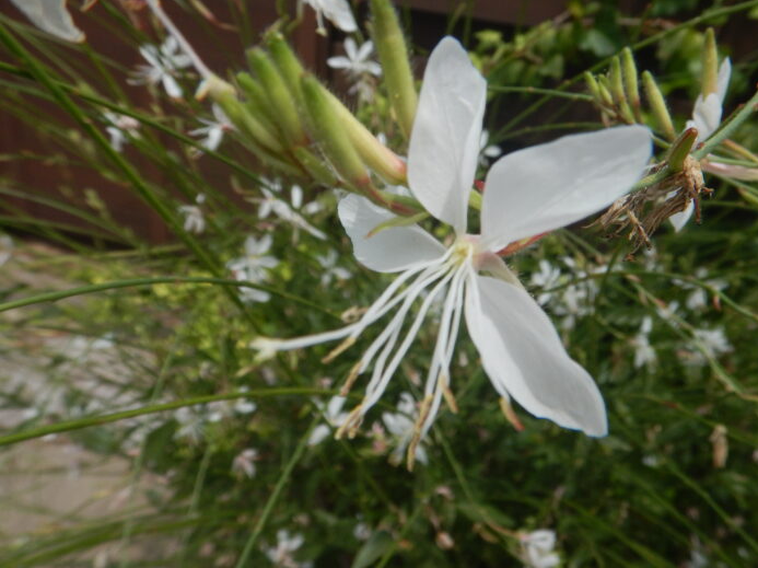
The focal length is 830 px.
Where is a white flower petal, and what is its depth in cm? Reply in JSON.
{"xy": [447, 134], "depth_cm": 8.0}
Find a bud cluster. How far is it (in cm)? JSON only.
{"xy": [324, 118], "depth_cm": 7.2}
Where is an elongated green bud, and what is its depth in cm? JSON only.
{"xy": [394, 59], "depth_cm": 8.0}
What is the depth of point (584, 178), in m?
0.075
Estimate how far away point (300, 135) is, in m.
0.074
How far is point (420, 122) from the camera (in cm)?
7.9
